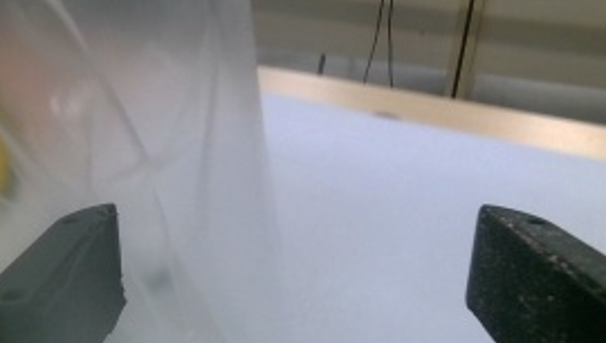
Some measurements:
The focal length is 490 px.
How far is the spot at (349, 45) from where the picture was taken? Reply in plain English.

Roughly 66.1 inches.

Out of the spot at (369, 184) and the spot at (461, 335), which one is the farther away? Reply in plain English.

The more distant is the spot at (369, 184).

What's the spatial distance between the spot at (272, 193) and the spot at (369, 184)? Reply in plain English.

roughly 3.1 inches

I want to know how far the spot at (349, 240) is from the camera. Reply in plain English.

It's 14.0 inches away.

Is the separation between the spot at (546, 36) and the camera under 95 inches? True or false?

True

